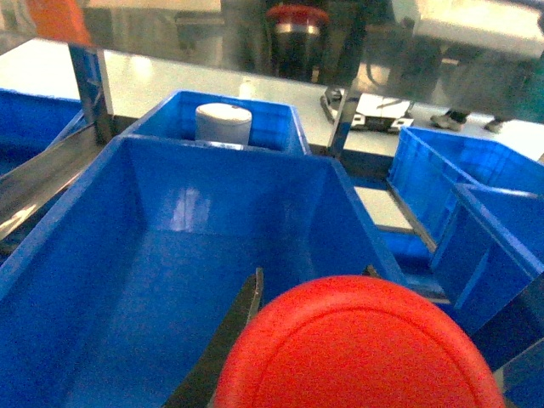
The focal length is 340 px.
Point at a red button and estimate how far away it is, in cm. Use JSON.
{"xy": [358, 348], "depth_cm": 7.1}
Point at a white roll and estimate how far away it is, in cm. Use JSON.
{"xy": [224, 123], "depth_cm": 83.0}
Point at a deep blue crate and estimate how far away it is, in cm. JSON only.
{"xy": [154, 256], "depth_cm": 55.1}
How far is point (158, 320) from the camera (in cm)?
45.4
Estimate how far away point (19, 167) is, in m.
0.64
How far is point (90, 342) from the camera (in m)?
0.41
